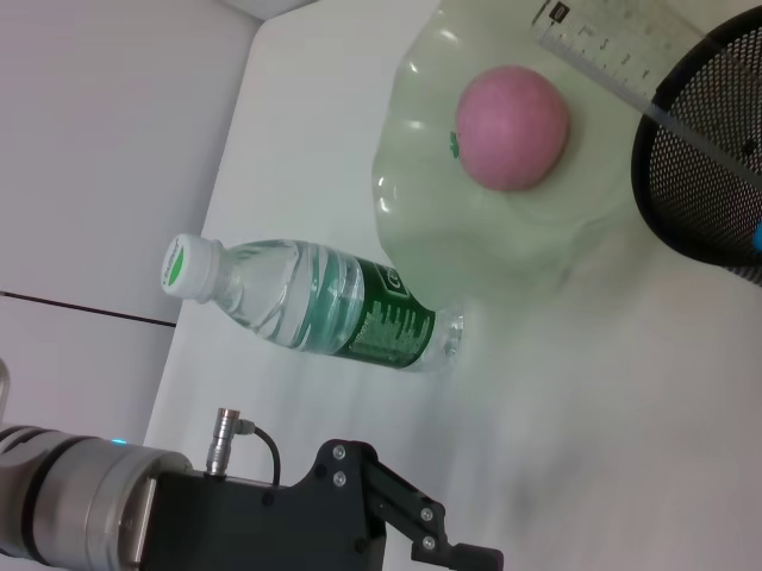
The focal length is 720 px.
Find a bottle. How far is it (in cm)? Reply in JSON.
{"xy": [313, 297], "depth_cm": 37.5}
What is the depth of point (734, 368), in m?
0.308
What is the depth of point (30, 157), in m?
0.709
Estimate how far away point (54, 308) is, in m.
0.752
